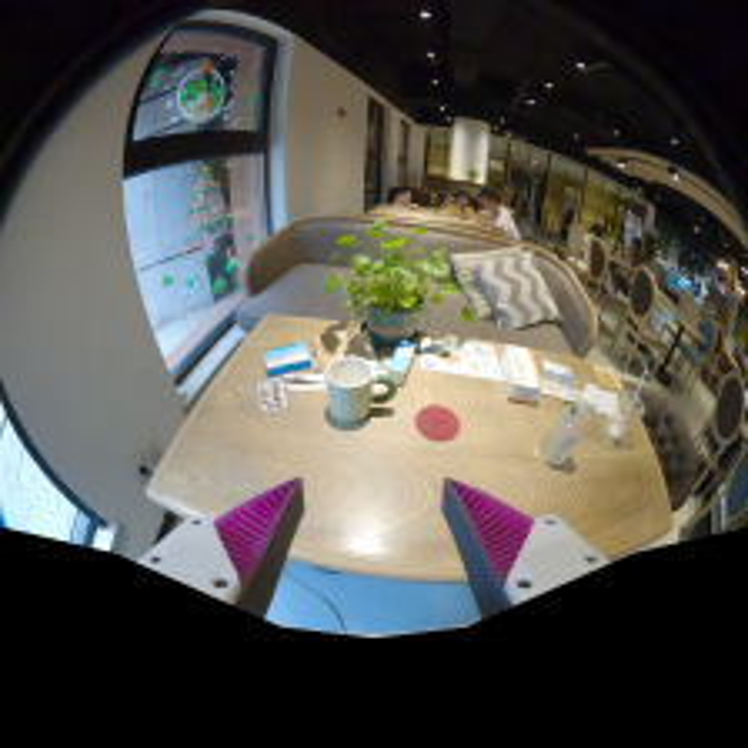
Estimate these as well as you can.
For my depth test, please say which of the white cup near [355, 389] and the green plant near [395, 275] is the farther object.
The green plant
